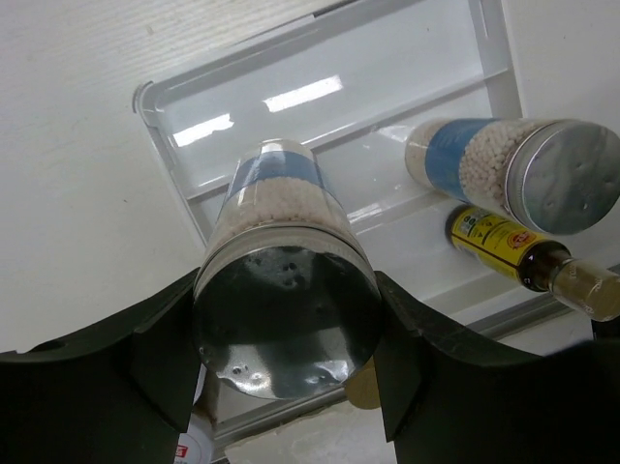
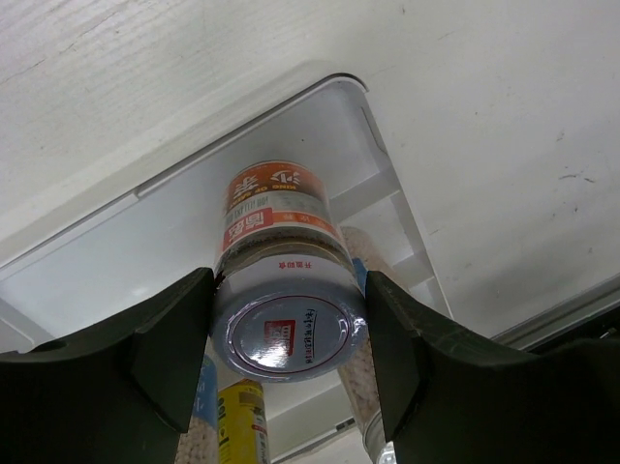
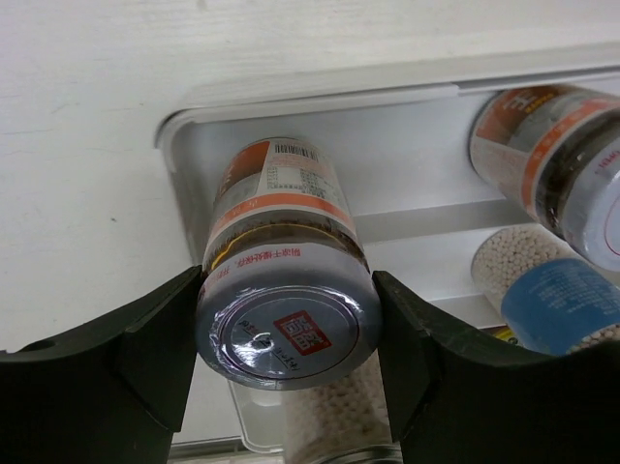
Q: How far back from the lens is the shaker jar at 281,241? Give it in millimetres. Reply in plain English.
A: That's 117 millimetres.
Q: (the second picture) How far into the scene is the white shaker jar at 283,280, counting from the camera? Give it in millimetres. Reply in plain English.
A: Roughly 128 millimetres.
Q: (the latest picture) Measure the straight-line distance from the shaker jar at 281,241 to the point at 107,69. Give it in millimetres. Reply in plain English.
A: Best guess: 147 millimetres.
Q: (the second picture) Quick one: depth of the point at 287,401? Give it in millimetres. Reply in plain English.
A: 361 millimetres or so.
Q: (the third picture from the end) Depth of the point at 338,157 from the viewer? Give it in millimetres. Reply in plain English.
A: Depth: 319 millimetres.
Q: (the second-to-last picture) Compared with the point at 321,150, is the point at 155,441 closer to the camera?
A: yes
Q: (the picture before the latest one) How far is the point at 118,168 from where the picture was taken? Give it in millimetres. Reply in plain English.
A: 230 millimetres or so.
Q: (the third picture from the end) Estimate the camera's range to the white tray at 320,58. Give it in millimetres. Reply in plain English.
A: Approximately 295 millimetres.
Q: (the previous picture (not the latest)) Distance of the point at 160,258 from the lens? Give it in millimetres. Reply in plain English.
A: 259 millimetres, roughly.
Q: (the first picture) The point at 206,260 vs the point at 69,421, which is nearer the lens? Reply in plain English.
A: the point at 69,421
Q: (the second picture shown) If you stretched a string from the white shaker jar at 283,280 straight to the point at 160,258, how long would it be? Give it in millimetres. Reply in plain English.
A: Best guess: 159 millimetres.
